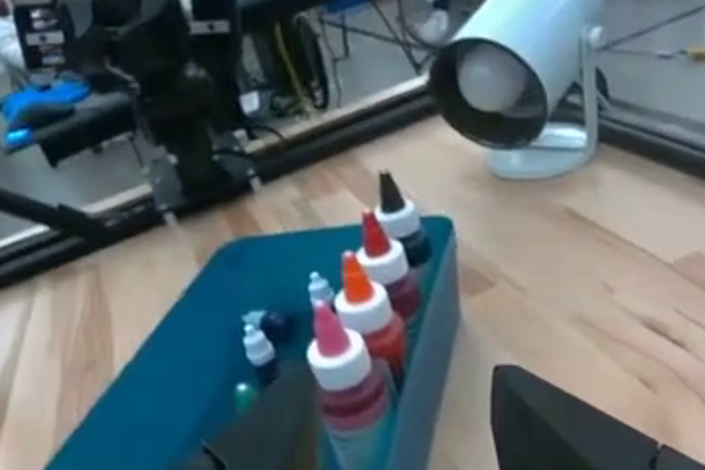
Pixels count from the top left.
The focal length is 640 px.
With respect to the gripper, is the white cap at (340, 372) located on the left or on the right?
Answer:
Left, judging by the image.
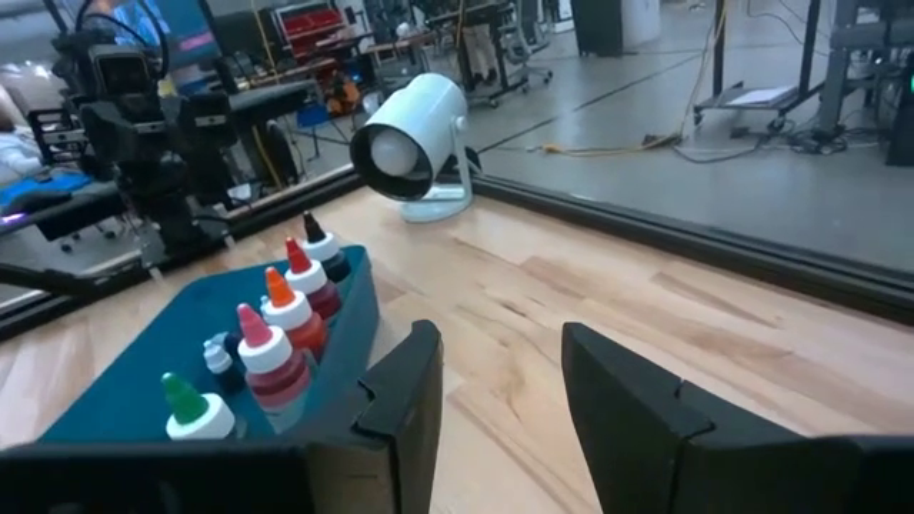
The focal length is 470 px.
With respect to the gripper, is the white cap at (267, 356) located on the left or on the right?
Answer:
Left, judging by the image.
